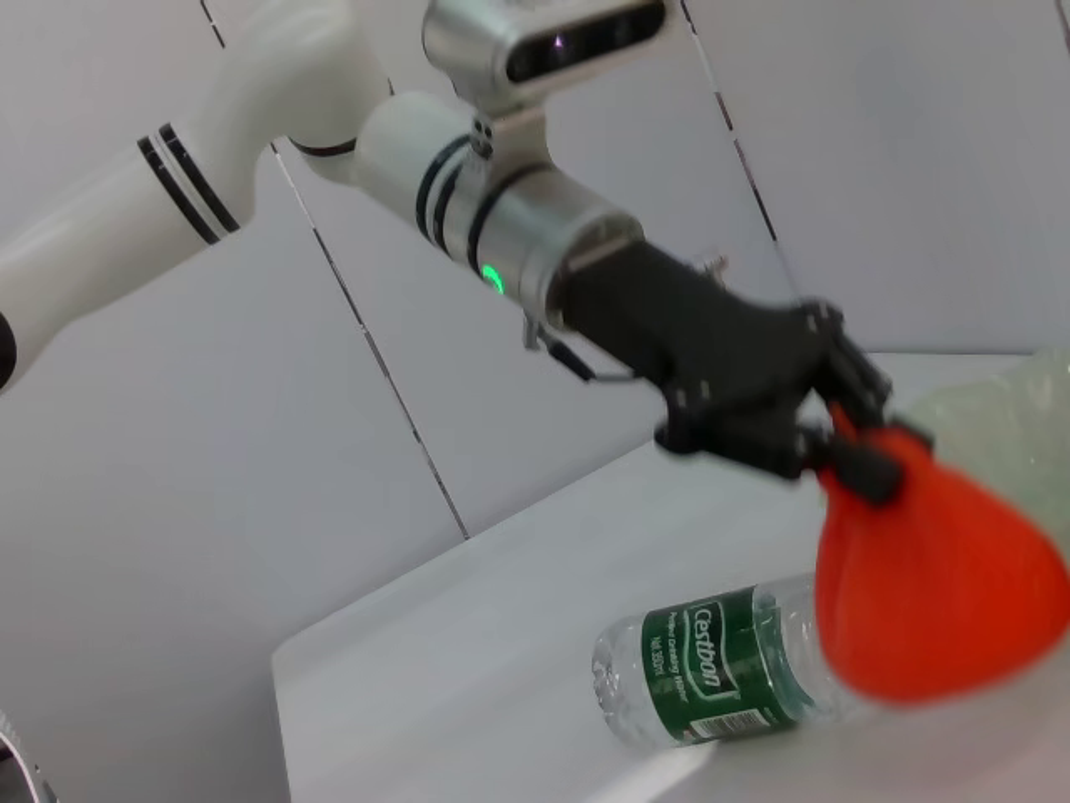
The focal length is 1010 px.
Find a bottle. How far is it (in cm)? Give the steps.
Pixel: (729, 664)
Edges: (709, 598), (736, 736)
Apparent size = √((736 − 709)² + (736 − 598)²) = 141 px
Physical size ≈ 5.9 cm
Distance from the camera = focal length × physical size / apparent size = 1010 × 5.9 / 141 = 42.3 cm
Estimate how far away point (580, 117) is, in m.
0.94
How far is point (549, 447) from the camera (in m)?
0.98
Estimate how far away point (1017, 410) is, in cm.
56.7
